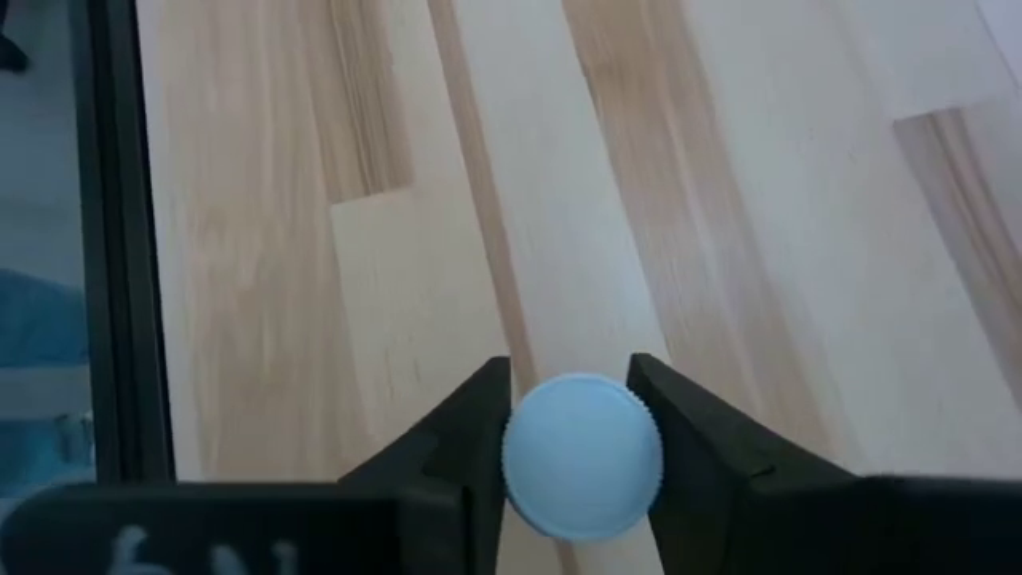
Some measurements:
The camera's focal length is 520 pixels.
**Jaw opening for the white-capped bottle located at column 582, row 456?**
2.6 centimeters

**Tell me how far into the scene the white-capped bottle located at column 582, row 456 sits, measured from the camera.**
8.0 centimeters

